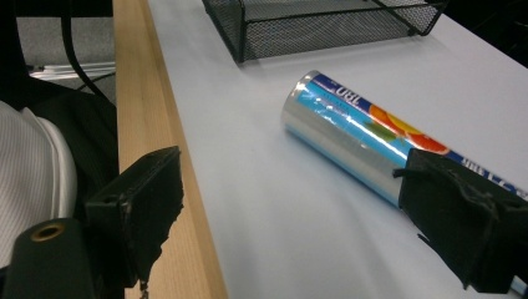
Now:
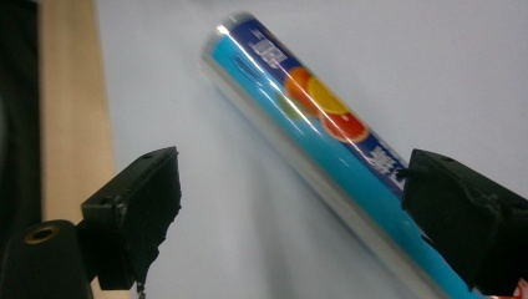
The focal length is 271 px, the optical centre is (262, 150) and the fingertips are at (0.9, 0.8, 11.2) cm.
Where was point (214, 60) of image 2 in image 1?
[299, 104]
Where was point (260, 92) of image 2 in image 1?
[348, 122]
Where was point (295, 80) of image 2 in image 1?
[376, 112]
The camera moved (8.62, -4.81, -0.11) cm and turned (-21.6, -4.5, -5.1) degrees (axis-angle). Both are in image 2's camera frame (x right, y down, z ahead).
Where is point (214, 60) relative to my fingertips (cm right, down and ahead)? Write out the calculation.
Match in image 1: (299, 104)
Lens distortion: small
Without the rotation = (299, 104) rotated by (21.6, 4.5, 5.1) degrees = (338, -11)
Disparity in x = 338 - 214 = 124 px
Pixels from centre = 338 - 262 = 76 px
Depth = (focal length * move right - pixels from centre * move ahead) / disparity = (271 * 8.62 - 76 * (-0.11)) / 124 = (2336.02 - (-8.36)) / 124 = 2344.38 / 124 = 18.9 cm
Right of the camera = (x - centre x) * depth / focal length = (214 - 262) * 18.9 / 271 = -3.3 cm
Down from the camera = (y - centre y) * depth / focal length = (60 - 150) * 18.9 / 271 = -6.3 cm
Offset = (right, down, depth) - fingertips = (-3.3, -6.3, 18.9) - (0.9, 0.8, 11.2) = (-4.2, -7.1, 7.7) cm
Between the fingers? no
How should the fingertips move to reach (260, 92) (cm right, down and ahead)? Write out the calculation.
Match in image 1: (348, 122)
Lens distortion: small
Without the rotation = (348, 122) rotated by (21.6, 4.5, 5.1) degrees = (392, 17)
Disparity in x = 392 - 260 = 132 px
Pixels from centre = 392 - 262 = 130 px
Depth = (focal length * move right - pixels from centre * move ahead) / disparity = (271 * 8.62 - 130 * (-0.11)) / 132 = (2336.02 - (-14.3)) / 132 = 2350.32 / 132 = 17.8 cm
Right of the camera = (x - centre x) * depth / focal length = (260 - 262) * 17.8 / 271 = -0.1 cm
Down from the camera = (y - centre y) * depth / focal length = (92 - 150) * 17.8 / 271 = -3.8 cm
Offset = (right, down, depth) - fingertips = (-0.1, -3.8, 17.8) - (0.9, 0.8, 11.2) = (-1.0, -4.6, 6.6) cm
Between the fingers? no
